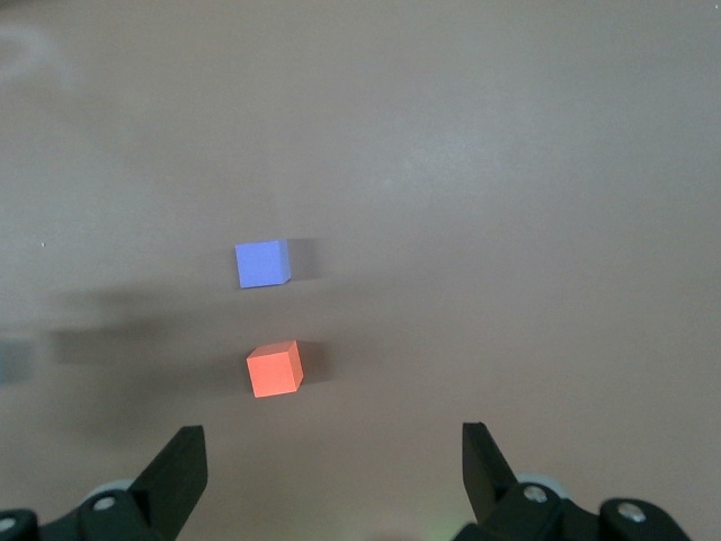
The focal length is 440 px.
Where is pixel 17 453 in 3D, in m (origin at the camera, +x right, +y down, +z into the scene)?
(-0.582, 0.305, 0.728)

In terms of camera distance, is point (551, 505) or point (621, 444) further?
point (621, 444)

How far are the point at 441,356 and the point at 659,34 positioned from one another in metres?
0.550

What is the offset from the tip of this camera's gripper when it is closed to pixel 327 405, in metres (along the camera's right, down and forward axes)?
(-0.047, 0.152, 0.530)

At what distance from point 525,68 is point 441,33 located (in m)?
0.129

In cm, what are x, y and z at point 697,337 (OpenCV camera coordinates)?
(50.7, 9.9, 65.4)

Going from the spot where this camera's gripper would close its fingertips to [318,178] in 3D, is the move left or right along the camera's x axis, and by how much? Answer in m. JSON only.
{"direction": "left", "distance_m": 0.056}

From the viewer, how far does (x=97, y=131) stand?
0.650 meters

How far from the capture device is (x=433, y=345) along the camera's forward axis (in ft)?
2.209

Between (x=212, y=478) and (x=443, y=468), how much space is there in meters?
0.382

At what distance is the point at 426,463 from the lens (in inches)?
27.58

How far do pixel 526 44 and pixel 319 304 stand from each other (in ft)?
1.573

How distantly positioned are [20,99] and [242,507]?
72.8 cm

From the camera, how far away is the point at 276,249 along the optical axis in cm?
59.8

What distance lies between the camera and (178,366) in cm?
69.6

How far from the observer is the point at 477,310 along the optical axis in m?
0.663

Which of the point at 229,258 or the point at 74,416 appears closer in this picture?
the point at 229,258

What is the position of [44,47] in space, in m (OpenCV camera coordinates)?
(-0.469, -0.330, 0.637)

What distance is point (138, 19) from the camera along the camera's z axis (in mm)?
625

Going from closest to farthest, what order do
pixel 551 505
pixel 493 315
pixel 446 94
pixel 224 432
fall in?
pixel 551 505 → pixel 446 94 → pixel 493 315 → pixel 224 432

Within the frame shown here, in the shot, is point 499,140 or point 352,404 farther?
point 352,404

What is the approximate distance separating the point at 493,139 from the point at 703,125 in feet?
0.967

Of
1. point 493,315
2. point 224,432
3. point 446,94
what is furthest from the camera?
point 224,432

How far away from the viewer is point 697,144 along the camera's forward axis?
61.6 centimetres

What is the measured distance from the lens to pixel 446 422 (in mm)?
689

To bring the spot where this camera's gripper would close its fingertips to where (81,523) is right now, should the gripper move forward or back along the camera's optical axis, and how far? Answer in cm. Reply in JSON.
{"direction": "back", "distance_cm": 6.7}

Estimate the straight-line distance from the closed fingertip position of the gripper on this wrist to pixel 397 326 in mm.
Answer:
512
